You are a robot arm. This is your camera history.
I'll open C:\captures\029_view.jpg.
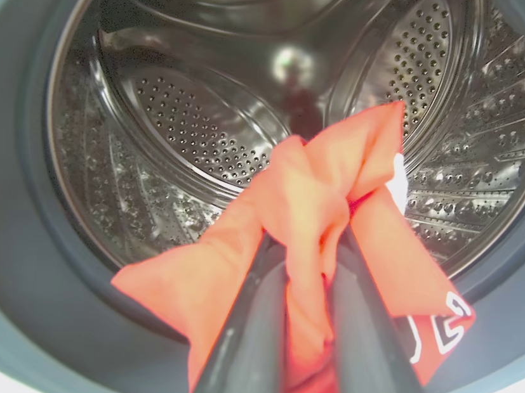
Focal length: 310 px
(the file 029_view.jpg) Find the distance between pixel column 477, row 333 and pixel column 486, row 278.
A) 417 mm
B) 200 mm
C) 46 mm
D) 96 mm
C

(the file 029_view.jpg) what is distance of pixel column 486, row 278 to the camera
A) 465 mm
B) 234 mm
B

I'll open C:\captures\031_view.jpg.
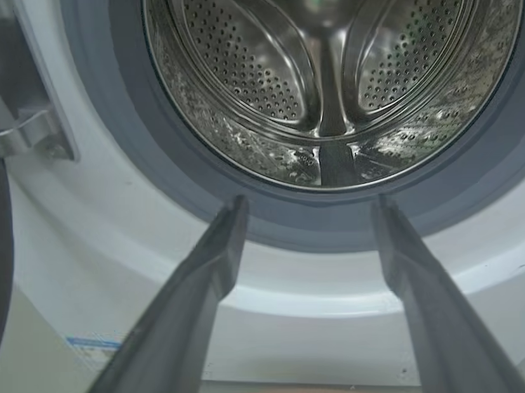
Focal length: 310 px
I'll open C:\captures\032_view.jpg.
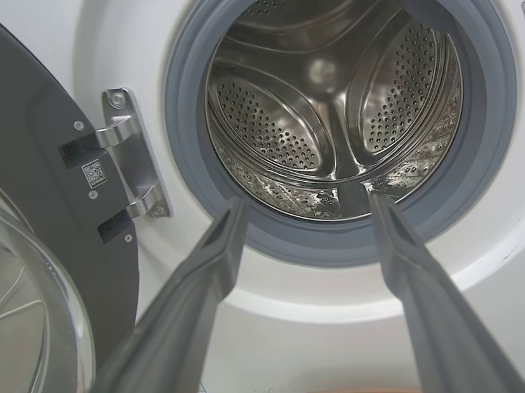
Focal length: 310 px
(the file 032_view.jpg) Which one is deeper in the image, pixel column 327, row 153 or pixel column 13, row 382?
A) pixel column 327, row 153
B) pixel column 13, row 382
A

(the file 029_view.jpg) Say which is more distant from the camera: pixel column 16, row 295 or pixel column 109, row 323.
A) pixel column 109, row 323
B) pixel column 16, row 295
A

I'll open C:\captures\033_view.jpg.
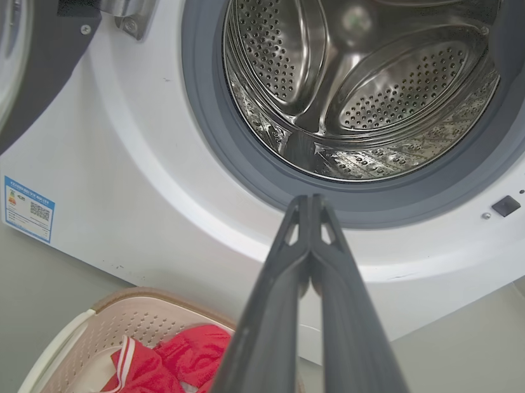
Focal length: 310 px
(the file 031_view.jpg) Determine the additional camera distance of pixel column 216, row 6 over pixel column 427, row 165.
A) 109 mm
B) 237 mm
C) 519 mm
B

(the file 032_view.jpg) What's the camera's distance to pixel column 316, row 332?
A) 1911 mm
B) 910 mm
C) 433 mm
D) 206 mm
C

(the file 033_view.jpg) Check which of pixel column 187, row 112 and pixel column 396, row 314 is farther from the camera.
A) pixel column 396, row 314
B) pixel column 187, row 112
A

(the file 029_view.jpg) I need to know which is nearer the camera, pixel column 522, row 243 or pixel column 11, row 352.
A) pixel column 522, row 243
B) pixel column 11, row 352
B

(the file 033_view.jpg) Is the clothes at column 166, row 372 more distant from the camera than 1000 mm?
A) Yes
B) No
B

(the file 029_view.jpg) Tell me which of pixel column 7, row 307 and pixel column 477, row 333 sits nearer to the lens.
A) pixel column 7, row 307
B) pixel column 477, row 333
A

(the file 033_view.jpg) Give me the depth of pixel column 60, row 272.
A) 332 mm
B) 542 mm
B

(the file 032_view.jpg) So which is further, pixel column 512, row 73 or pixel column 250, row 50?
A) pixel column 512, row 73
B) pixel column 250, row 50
B

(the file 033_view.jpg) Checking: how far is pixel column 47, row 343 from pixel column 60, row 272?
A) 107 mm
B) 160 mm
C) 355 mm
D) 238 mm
A

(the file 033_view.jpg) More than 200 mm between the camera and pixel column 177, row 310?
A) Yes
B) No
A

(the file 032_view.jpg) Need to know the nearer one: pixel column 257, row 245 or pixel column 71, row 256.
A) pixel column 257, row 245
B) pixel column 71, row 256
B

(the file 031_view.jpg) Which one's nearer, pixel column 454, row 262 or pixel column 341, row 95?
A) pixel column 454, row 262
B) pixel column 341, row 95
A

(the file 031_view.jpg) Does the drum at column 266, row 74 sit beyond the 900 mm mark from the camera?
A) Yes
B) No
B

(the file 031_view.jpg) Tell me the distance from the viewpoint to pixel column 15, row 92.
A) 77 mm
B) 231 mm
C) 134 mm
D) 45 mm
B

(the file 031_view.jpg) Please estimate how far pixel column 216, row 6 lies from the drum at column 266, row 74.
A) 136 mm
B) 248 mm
A

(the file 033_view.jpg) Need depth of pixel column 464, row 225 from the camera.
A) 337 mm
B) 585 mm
A

